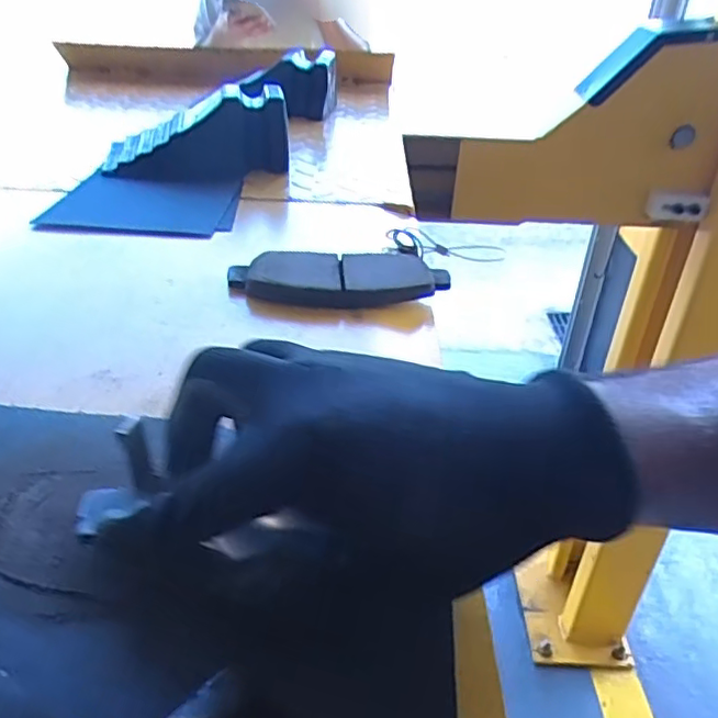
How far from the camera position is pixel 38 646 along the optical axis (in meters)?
0.213

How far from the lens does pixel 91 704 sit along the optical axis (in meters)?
0.199

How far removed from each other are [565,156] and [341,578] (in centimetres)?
100.1

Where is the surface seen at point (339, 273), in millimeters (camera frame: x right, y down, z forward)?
(-12, -55, 424)

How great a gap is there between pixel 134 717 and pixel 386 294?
0.277 m

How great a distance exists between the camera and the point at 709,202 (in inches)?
40.25

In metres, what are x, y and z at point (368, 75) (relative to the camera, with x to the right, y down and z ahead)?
(0.015, -0.450, 1.037)

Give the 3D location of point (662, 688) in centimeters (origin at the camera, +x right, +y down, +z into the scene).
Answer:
(64.3, 69.8, 138.4)

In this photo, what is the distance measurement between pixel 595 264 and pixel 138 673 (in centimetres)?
201.6

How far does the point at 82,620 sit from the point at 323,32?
67.18 inches

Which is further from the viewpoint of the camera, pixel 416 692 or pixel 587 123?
pixel 587 123

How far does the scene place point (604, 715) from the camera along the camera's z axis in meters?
1.355

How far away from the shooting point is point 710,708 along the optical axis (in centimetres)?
139.4

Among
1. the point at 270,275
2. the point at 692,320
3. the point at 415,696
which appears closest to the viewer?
the point at 415,696

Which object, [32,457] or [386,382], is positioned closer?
[386,382]

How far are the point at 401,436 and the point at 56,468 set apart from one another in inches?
6.50

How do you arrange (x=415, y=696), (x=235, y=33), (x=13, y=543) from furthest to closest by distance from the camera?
(x=235, y=33), (x=13, y=543), (x=415, y=696)

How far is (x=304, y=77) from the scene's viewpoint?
81.4 cm

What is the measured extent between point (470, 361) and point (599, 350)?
47.8cm

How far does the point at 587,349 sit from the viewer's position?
2301 millimetres

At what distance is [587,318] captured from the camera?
2207 millimetres

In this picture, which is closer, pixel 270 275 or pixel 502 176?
pixel 270 275

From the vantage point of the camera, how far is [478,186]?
1096mm
